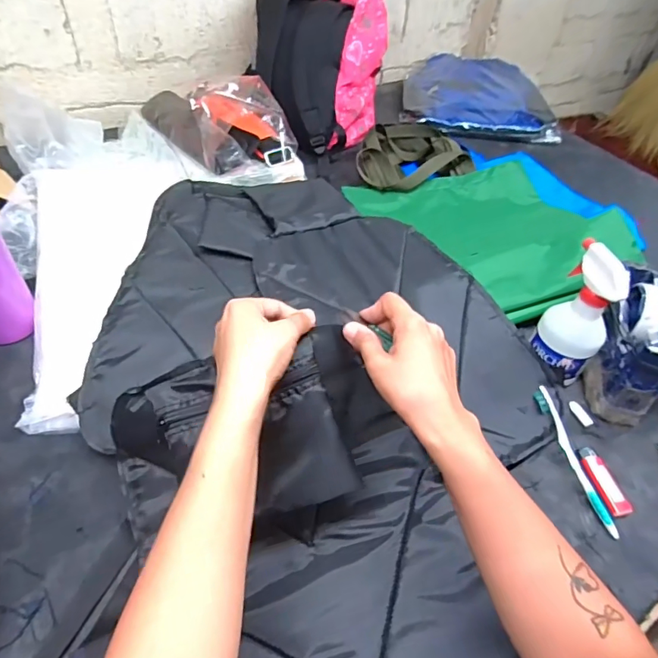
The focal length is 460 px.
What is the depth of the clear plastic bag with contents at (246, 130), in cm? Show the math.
Opposite edges: (232, 77), (258, 184)
Actual span ~ 19.5 cm
Apparent span = sqrt((258 - 232)**2 + (184 - 77)**2) = 110 px
Depth = focal length * actual span / apparent span = 460 * 19.5 / 110 = 81.5 cm
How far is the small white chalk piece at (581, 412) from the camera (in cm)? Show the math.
Opposite edges: (570, 401), (590, 426)
Actual span ~ 4.2 cm
Apparent span = sqrt((590 - 570)**2 + (426 - 401)**2) = 32 px
Depth = focal length * actual span / apparent span = 460 * 4.2 / 32 = 60.4 cm
